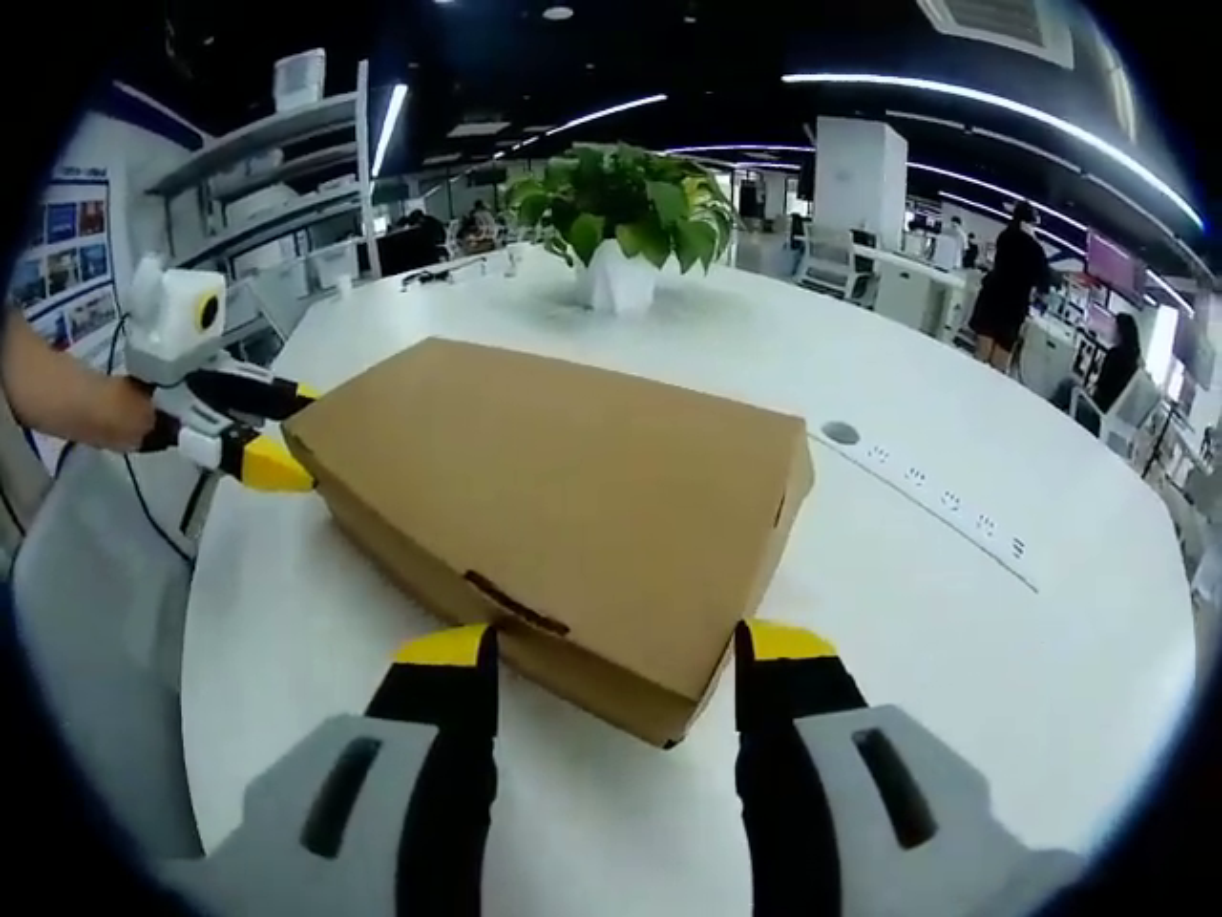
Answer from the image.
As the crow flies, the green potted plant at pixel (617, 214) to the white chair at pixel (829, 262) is two hundred ninety-one centimetres.
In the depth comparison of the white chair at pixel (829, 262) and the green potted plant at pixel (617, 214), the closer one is the green potted plant.
